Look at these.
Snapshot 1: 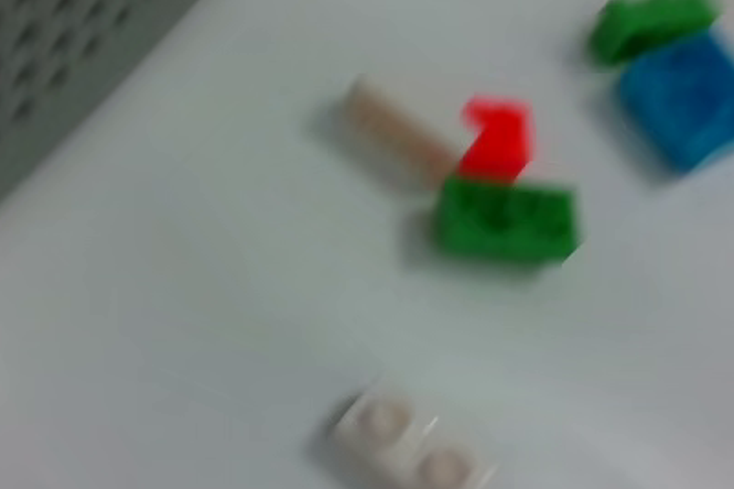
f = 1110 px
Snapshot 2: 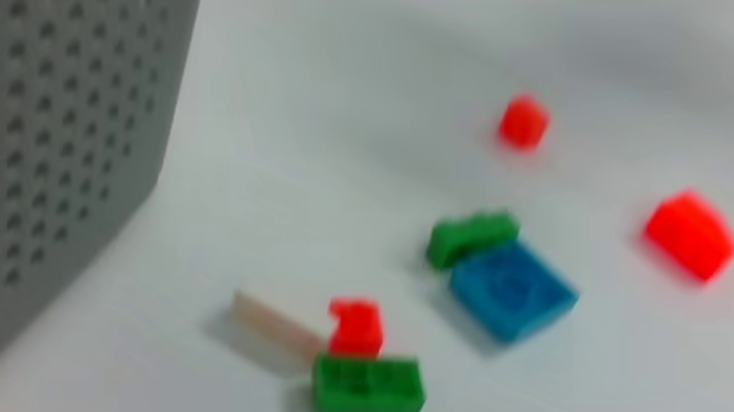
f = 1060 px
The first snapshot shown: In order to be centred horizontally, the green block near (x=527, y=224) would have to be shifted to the left.
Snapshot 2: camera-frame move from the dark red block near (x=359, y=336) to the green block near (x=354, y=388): 0.002 m to the left, 0.014 m down and 0.014 m back
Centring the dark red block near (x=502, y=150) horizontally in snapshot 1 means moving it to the left.
